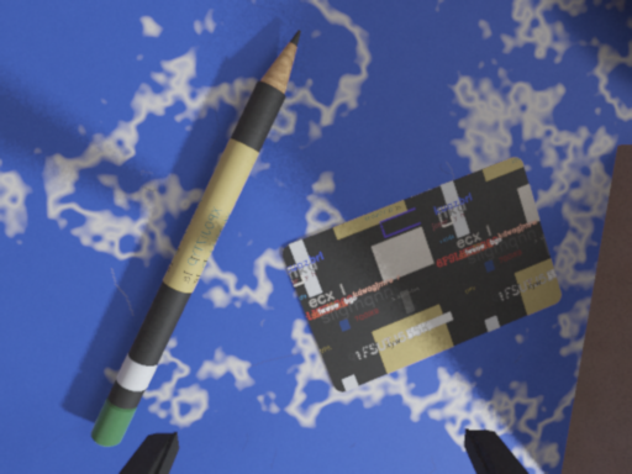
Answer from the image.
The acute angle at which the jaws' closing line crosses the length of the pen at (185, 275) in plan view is 63°.
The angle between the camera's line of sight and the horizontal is 81°.
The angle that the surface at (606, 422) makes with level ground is 64°.
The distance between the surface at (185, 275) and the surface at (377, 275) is 6.1 centimeters.
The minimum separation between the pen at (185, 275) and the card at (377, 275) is 2.0 centimeters.
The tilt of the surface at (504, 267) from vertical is 90°.
